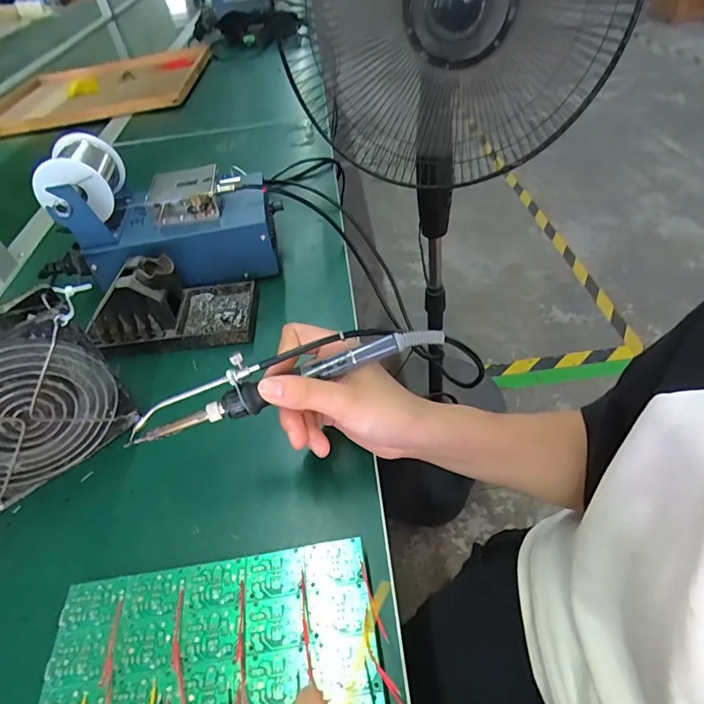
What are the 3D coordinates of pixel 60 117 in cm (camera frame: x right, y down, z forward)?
(-63.2, -50.8, 98.8)

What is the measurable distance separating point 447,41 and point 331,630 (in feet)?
2.088

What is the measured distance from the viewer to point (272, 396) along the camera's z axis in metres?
0.282

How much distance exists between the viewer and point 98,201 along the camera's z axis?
1.438 ft

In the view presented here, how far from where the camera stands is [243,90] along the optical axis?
4.193 feet

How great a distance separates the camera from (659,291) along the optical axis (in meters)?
1.512

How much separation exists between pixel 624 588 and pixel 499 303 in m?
1.283

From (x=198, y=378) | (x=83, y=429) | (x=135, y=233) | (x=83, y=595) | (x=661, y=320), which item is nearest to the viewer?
(x=83, y=595)

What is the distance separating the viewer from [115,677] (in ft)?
0.780

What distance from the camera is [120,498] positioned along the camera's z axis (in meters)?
0.330

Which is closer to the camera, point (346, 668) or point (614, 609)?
point (346, 668)

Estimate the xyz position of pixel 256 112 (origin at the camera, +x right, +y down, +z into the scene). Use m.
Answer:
(-0.275, -0.693, 1.318)

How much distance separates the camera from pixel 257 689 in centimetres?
22.9

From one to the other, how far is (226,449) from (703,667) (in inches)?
11.67

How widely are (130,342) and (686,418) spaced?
41.9 cm

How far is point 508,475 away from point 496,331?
120.2 cm

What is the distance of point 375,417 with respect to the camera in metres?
0.287

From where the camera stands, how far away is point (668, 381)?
0.243 metres

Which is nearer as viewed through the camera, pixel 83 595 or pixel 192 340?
pixel 83 595

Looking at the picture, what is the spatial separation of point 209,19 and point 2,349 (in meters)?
1.406

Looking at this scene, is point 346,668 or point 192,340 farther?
point 192,340

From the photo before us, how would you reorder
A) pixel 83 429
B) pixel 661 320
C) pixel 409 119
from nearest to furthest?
1. pixel 83 429
2. pixel 409 119
3. pixel 661 320

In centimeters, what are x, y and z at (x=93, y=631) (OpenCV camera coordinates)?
(-14.4, 15.5, 25.4)
